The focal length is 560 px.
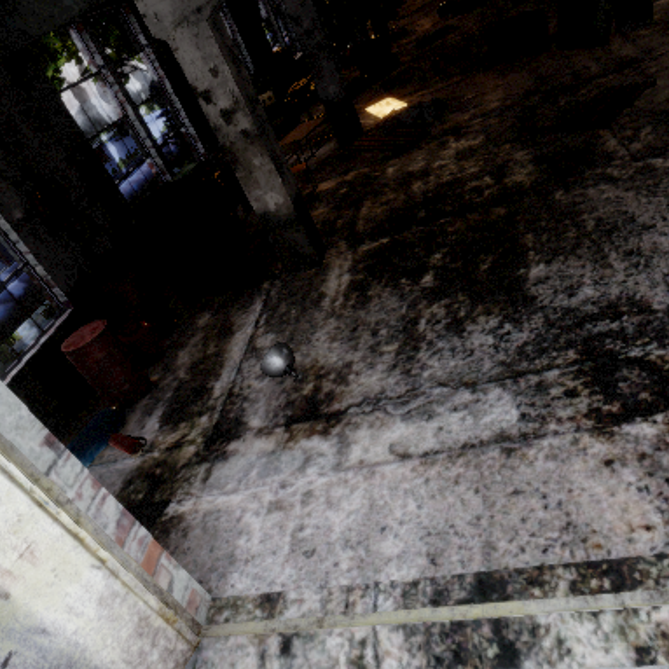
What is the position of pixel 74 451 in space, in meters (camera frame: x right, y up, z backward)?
(-2.96, -1.35, -6.27)

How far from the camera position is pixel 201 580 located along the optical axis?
4.33m

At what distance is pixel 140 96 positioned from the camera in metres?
51.6

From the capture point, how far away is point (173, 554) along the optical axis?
15.4ft

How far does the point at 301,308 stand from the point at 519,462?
4.08 metres

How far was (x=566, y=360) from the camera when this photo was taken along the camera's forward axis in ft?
15.5

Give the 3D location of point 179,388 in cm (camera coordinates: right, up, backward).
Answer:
(-197, -71, -705)

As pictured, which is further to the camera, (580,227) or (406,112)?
(406,112)

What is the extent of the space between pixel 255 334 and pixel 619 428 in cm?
467

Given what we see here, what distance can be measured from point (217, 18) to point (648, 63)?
23.3ft

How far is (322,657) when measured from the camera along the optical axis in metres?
3.48

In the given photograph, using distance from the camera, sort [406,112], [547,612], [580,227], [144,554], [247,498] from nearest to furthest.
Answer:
[547,612] < [144,554] < [247,498] < [580,227] < [406,112]

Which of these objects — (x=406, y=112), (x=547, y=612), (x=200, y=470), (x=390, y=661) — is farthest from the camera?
(x=406, y=112)

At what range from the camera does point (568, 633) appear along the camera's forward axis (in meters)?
3.02

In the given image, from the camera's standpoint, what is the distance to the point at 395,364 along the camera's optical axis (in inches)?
223

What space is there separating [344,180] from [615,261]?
255 inches

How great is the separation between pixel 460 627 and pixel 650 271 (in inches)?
148

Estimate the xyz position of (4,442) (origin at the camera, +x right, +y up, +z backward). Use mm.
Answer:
(-1753, -583, -2931)

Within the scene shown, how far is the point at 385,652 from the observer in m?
3.35

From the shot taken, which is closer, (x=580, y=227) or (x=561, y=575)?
(x=561, y=575)

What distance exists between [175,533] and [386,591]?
2.19 metres

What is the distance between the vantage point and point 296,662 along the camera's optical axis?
3.53 m

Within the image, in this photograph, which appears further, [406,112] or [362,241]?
[406,112]
